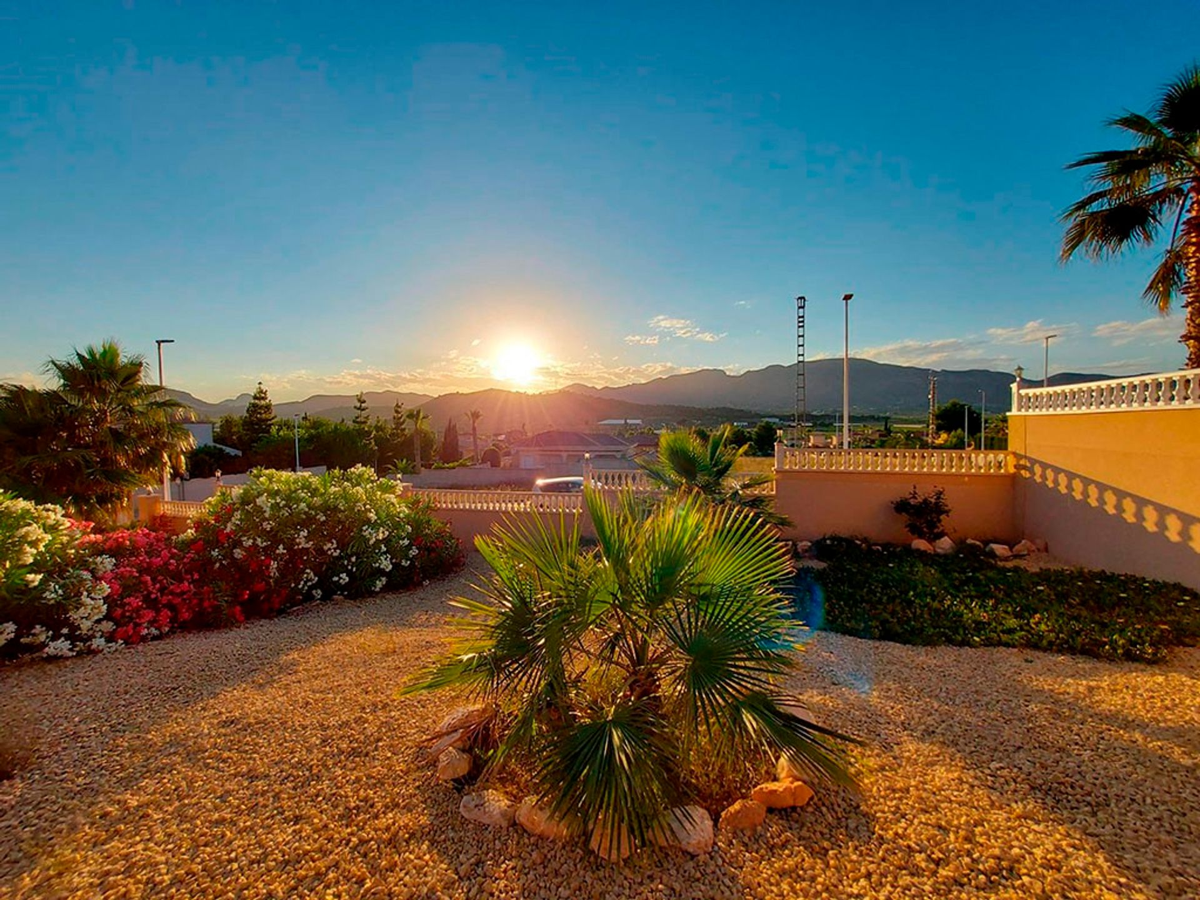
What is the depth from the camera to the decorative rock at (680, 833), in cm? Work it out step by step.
Edge pixels: (653, 830), (714, 830)
Actual size across the view ≈ 27.5 cm
Size in the image = 714 - 653 = 61 px
Focal length ≈ 510 px
Depth = focal length · actual size / size in the image = 510 · 27.5 / 61 = 229.9 cm
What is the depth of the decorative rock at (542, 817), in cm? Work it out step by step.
Edge pixels: (520, 802), (564, 840)
Actual size across the view ≈ 27.0 cm
Size in the image = √((564 - 520)² + (840 - 802)²) = 58 px
Depth = focal length · actual size / size in the image = 510 · 27.0 / 58 = 237.4 cm
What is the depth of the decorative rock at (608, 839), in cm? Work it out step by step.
Edge pixels: (589, 845), (634, 845)
Actual size across the view ≈ 19.6 cm
Size in the image = 634 - 589 = 45 px
Depth = focal length · actual size / size in the image = 510 · 19.6 / 45 = 222.1 cm
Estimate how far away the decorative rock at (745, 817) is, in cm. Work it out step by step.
Edge pixels: (720, 815), (765, 815)
Actual size across the view ≈ 21.4 cm
Size in the image = 765 - 720 = 45 px
Depth = focal length · actual size / size in the image = 510 · 21.4 / 45 = 242.5 cm
